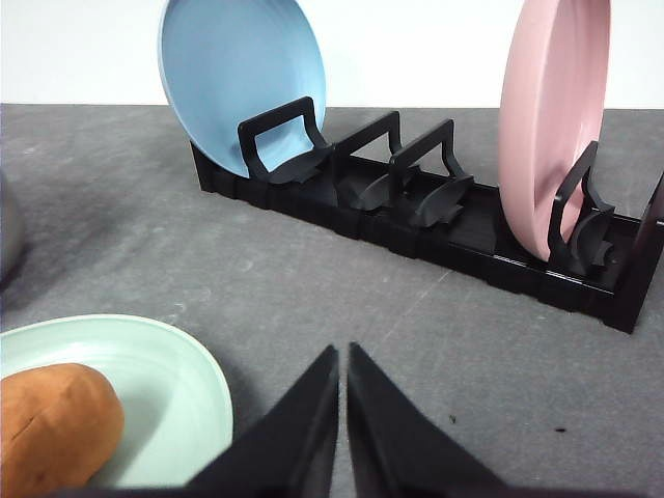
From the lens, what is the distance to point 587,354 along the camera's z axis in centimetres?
28.2

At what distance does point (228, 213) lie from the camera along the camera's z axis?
1.471 feet

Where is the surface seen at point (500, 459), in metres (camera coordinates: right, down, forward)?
(0.077, 0.102, 0.227)

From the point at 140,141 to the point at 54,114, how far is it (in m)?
0.234

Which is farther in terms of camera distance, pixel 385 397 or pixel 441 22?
pixel 441 22

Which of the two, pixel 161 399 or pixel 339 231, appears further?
pixel 339 231

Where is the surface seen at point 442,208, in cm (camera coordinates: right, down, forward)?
(8.8, -3.4, 40.5)

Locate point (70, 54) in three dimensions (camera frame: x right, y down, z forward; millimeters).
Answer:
(-435, -310, 756)

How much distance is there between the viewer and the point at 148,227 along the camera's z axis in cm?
43.0

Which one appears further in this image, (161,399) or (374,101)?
(374,101)

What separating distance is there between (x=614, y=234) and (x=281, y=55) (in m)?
0.367

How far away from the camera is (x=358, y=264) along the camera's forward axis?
0.369 m

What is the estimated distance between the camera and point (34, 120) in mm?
724

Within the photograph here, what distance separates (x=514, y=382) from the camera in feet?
0.874

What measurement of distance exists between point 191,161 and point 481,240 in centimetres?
35.8

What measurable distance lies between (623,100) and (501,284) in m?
0.473

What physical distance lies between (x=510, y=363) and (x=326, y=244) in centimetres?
17.7

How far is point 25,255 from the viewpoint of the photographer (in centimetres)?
39.9

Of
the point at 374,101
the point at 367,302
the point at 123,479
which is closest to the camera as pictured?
the point at 123,479

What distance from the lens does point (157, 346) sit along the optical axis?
0.909 ft

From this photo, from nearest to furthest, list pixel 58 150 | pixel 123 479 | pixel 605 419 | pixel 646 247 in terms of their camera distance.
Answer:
pixel 123 479 → pixel 605 419 → pixel 646 247 → pixel 58 150

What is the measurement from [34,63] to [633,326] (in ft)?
2.983

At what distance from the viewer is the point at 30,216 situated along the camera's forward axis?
45.8 cm
